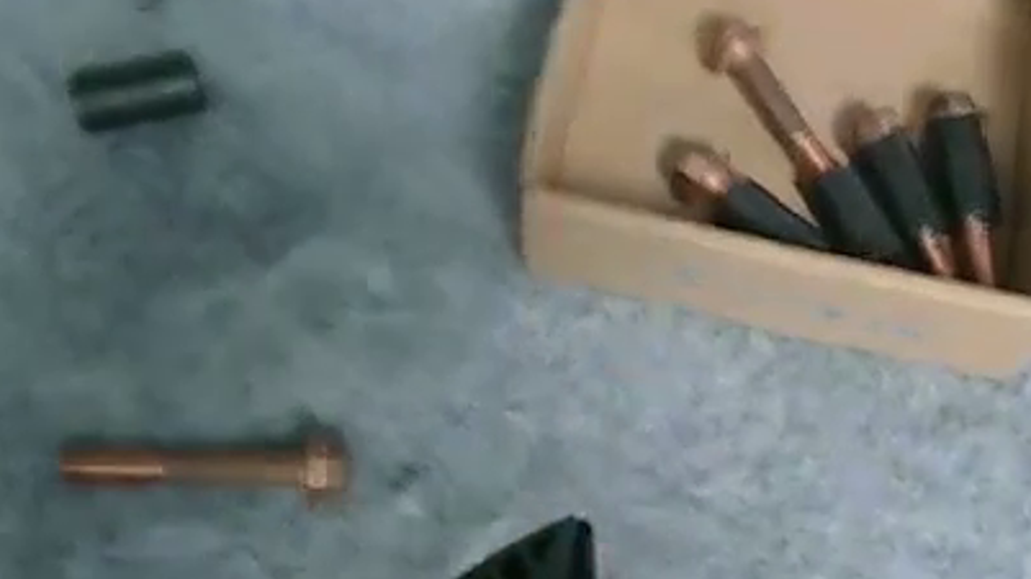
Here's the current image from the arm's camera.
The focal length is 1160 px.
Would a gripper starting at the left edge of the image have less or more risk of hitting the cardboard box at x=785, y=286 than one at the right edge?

less

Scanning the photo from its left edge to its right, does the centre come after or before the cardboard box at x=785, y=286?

before

